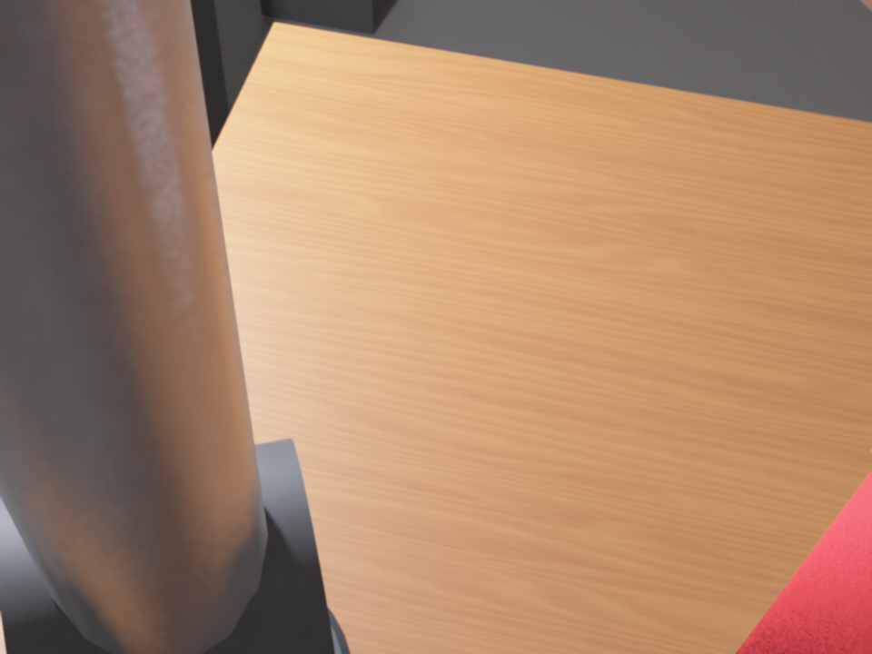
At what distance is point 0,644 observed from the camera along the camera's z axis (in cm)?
64.4

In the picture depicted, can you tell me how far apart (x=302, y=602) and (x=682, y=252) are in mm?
377

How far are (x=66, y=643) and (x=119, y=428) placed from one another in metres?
0.165

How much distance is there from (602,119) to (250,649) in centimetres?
46.4

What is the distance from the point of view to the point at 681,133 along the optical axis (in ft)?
2.800

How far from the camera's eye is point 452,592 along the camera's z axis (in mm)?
663

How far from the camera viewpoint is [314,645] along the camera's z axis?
49.8 centimetres

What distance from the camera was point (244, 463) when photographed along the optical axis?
1.390 ft

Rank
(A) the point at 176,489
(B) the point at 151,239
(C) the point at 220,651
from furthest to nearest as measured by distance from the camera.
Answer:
(C) the point at 220,651 > (A) the point at 176,489 > (B) the point at 151,239

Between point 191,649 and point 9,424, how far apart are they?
16.3 centimetres

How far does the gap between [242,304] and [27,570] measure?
0.299 metres

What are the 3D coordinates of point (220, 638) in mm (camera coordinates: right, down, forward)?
(-73, 105, 488)

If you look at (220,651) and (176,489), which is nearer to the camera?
(176,489)

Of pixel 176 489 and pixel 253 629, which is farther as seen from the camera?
pixel 253 629

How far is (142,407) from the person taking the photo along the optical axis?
13.54 inches

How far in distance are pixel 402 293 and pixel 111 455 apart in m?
0.426

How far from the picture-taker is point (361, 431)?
71.8 cm

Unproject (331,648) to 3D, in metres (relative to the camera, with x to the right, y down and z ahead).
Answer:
(-0.036, 0.111, 0.499)

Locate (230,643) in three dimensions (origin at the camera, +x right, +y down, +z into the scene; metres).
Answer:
(-0.070, 0.107, 0.492)

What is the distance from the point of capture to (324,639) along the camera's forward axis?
19.60 inches

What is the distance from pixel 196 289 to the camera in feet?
1.077

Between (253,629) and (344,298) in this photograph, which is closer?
(253,629)

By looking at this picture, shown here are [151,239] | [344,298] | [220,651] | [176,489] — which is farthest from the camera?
[344,298]
